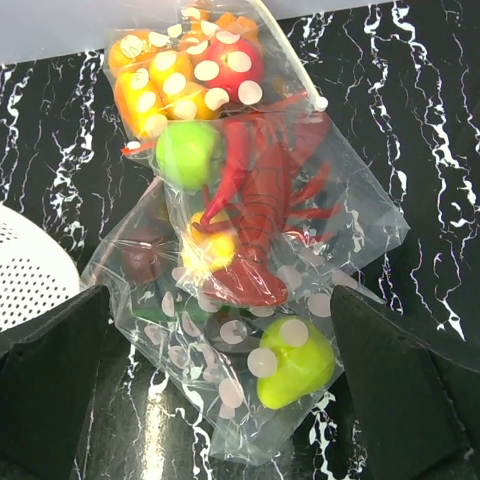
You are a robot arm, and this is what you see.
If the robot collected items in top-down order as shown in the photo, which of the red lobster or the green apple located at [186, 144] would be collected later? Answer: the red lobster
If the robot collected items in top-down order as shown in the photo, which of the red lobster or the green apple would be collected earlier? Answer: the green apple
